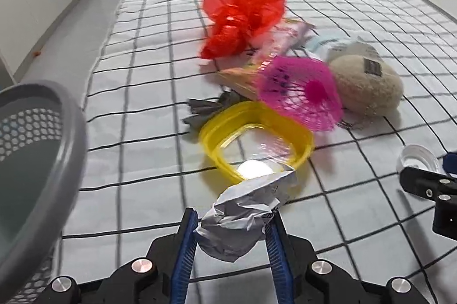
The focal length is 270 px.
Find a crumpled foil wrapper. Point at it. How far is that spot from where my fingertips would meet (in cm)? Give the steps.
Where the fingertips would meet: pixel (231, 218), depth ≈ 13.1 cm
Crumpled foil wrapper: pixel (238, 225), depth ≈ 10.2 cm
Ahead = object depth - fingertip depth = 10.2 - 13.1 = -2.9 cm
Right of the fingertips ≈ 0.3 cm
Down from the fingertips ≈ -0.4 cm
Distance = √(ahead² + right² + down²) = √((-2.9)² + 0.3² + (-0.4)²) = 2.9 cm
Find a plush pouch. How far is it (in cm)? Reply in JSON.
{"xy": [367, 85], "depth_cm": 19.9}
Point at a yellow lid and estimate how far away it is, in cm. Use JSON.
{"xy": [256, 147], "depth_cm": 20.6}
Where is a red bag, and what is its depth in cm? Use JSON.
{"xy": [245, 5], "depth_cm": 26.8}
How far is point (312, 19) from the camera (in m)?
0.352
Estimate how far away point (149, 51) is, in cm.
30.5
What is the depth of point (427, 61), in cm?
29.7
